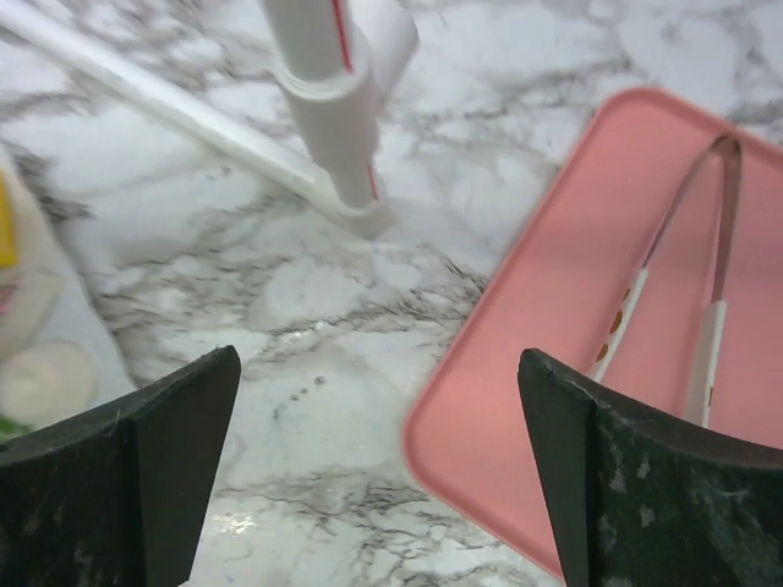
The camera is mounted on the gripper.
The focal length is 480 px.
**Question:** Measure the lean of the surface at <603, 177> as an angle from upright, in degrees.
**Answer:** 89

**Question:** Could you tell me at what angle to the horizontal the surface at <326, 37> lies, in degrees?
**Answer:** 84

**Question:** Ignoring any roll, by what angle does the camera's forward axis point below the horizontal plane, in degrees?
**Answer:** 79

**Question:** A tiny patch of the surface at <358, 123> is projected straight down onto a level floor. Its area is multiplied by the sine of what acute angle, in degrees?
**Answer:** 2

